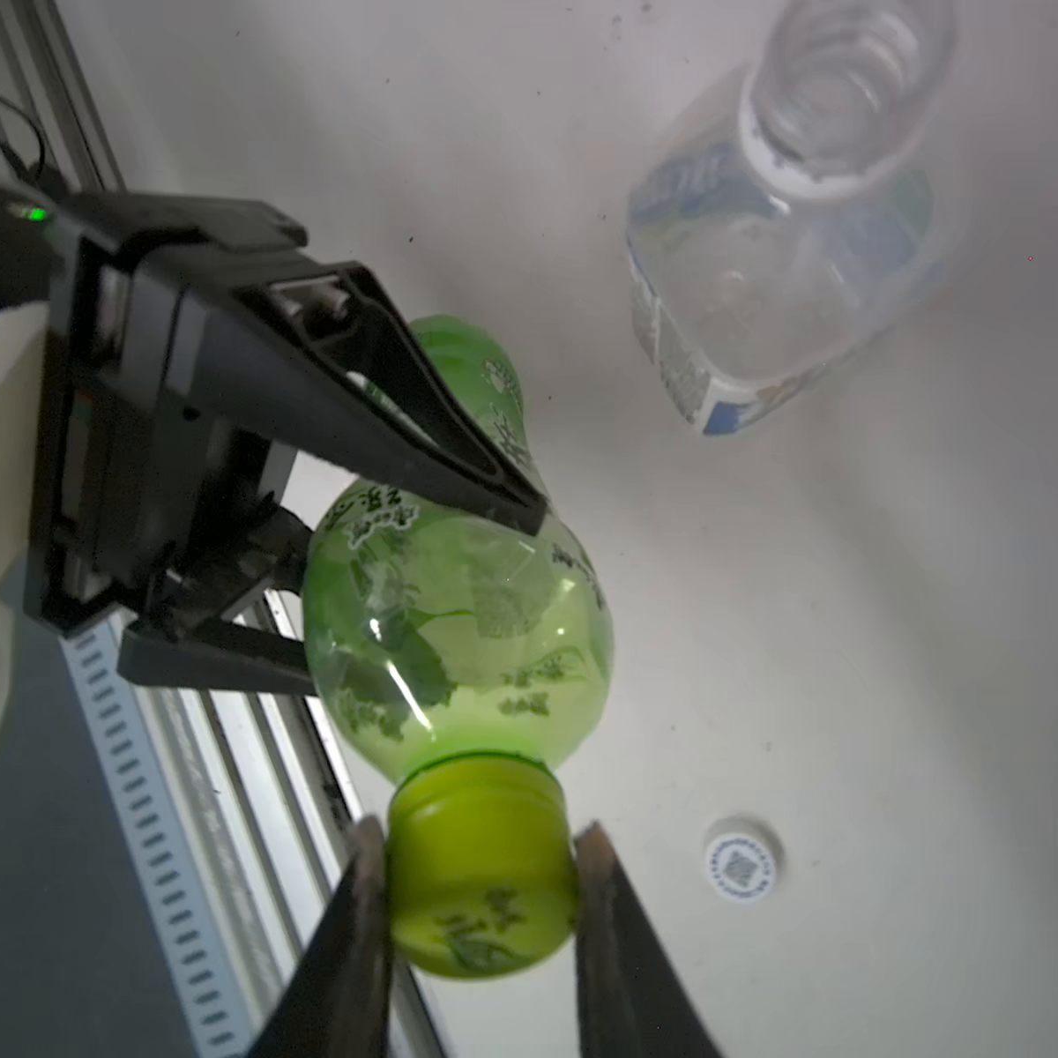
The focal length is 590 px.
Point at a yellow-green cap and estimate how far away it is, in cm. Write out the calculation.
Position in the image: (482, 875)
Edges: (387, 873), (572, 859)
Span in the image = sqrt((572 - 387)^2 + (873 - 859)^2) = 186 px
Real span ≈ 2.7 cm
Distance = focal length * real span / span in the image = 590 * 2.7 / 186 = 8.6 cm
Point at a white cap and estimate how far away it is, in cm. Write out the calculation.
Position in the image: (741, 861)
Edges: (704, 860), (778, 860)
Span in the image = 778 - 704 = 74 px
Real span ≈ 3.1 cm
Distance = focal length * real span / span in the image = 590 * 3.1 / 74 = 24.7 cm
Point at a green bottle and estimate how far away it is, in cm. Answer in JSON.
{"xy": [458, 629], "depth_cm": 10.7}
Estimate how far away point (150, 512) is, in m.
0.131
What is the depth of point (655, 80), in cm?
28.9
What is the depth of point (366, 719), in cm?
10.7
